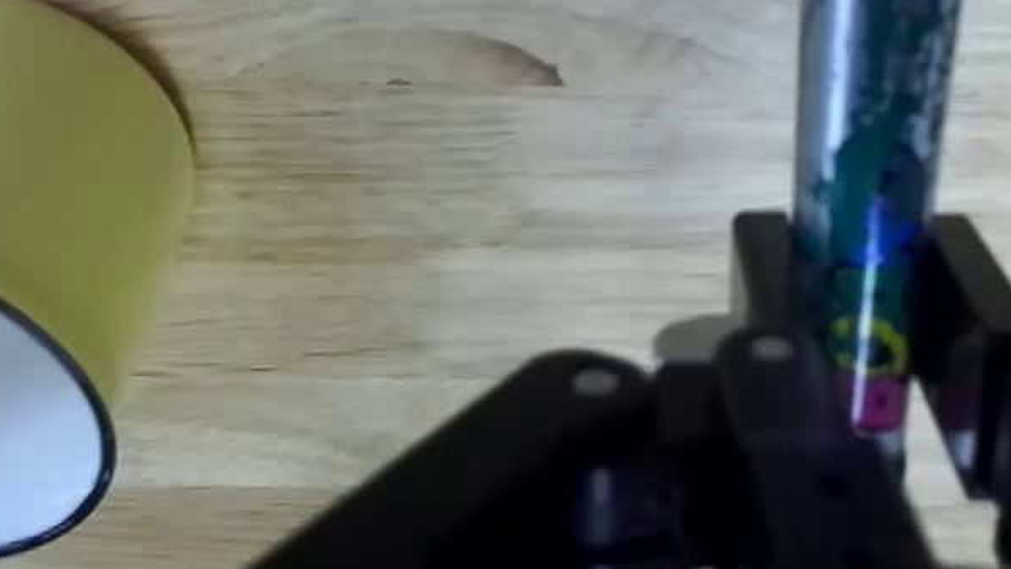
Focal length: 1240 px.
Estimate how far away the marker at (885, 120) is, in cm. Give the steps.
True span ≈ 1.7 cm
Endpoints: (798, 110), (943, 128)
Span in the image = √((943 − 798)² + (128 − 110)²) = 146 px
Distance from the camera = focal length × true span ÷ span in the image = 1240 × 1.7 ÷ 146 = 14.4 cm
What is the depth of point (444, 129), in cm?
29.6
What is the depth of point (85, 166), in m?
0.245
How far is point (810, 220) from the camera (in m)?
0.154
